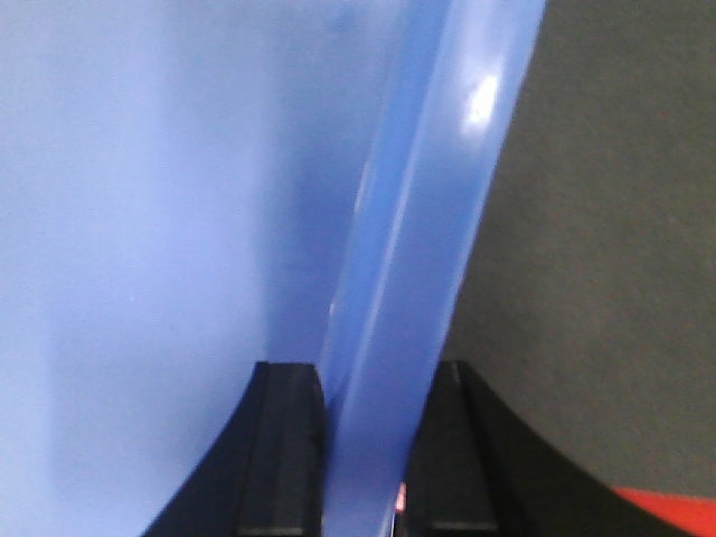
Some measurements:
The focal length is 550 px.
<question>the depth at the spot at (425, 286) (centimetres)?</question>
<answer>9.1 cm</answer>
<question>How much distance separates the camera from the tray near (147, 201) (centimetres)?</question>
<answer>14.5 cm</answer>
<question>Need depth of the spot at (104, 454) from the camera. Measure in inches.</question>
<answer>6.2 in</answer>
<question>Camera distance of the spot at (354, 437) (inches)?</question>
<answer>3.6 in</answer>
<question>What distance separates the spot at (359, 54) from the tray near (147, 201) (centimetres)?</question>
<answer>6.7 cm</answer>
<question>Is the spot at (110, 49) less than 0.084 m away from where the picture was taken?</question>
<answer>no</answer>
